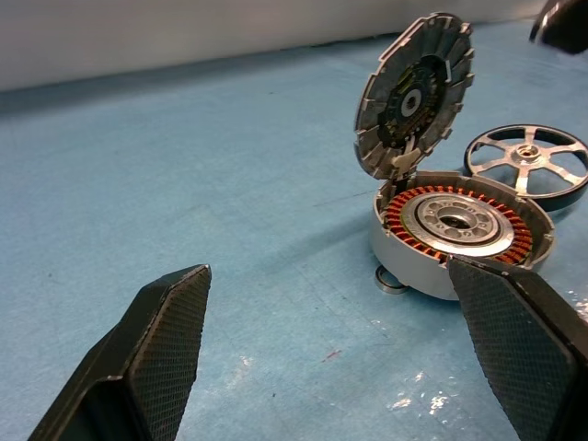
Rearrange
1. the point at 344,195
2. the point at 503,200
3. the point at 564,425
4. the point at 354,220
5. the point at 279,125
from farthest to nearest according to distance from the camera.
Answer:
the point at 279,125 > the point at 344,195 > the point at 354,220 > the point at 503,200 > the point at 564,425

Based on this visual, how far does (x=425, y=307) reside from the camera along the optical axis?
0.20 metres

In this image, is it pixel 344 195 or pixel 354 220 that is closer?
pixel 354 220

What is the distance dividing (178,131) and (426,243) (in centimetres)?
27.2

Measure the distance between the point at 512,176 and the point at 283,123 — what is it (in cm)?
21.8

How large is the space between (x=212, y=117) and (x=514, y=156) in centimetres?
28.7

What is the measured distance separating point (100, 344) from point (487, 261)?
8.8 centimetres

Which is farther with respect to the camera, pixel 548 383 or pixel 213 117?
pixel 213 117

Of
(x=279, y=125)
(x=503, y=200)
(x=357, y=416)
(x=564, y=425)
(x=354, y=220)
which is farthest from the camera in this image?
(x=279, y=125)

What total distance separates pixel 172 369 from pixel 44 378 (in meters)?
0.14

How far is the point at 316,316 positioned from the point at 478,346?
0.11m

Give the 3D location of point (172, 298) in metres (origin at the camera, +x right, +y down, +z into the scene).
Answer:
(-0.026, 0.017, 0.079)

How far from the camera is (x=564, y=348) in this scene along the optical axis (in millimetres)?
60

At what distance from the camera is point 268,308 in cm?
19.8

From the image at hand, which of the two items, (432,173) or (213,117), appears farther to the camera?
(213,117)

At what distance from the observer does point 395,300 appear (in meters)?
0.20

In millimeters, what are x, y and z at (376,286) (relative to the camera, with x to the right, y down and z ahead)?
(47, 38, 207)

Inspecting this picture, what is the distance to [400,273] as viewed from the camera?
0.20 m

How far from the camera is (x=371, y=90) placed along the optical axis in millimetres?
161

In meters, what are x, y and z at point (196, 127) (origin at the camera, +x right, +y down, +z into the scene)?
(-0.099, -0.095, 0.371)

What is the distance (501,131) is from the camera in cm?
27.3

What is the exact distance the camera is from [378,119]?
0.18 meters

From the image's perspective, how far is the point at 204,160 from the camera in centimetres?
31.7
